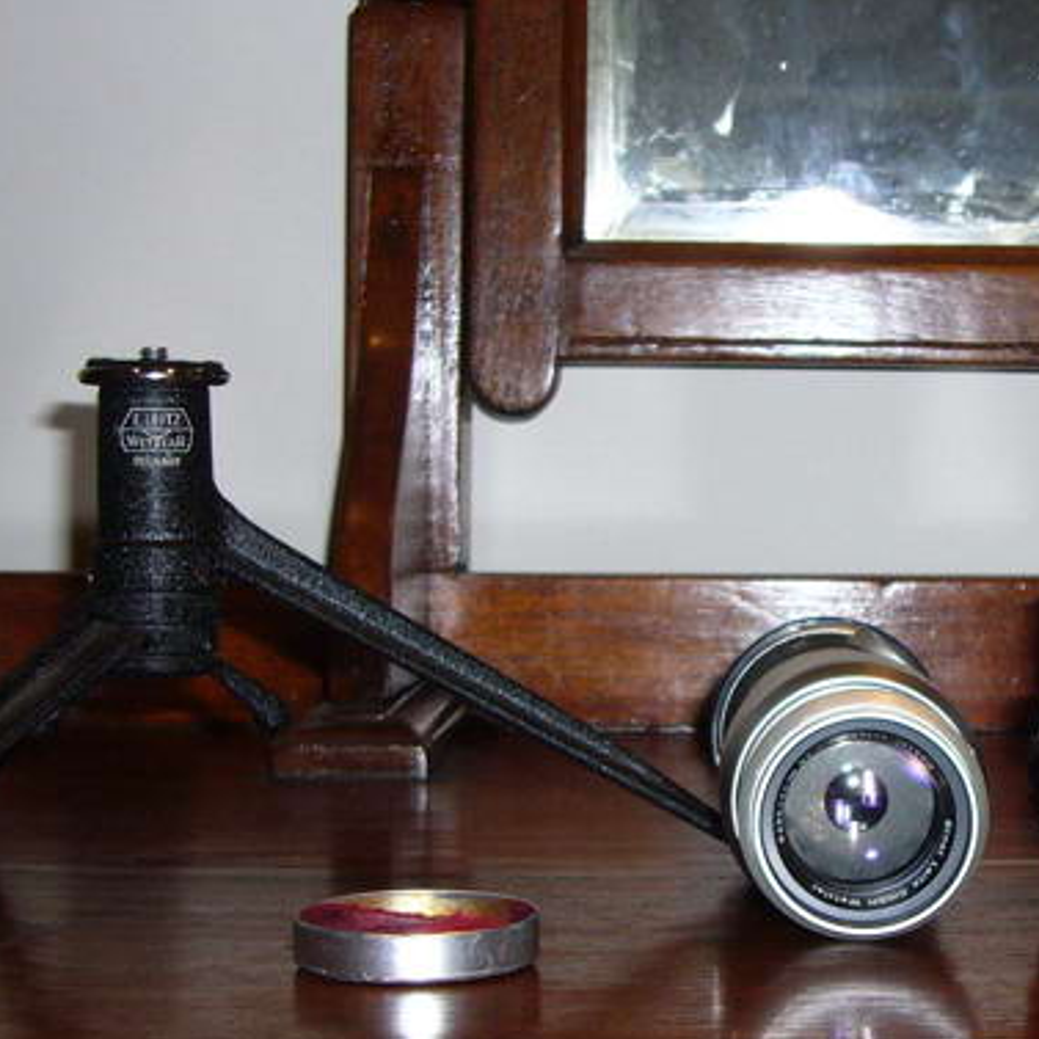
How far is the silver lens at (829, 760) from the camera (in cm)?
57.4
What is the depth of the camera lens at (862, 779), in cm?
57.4
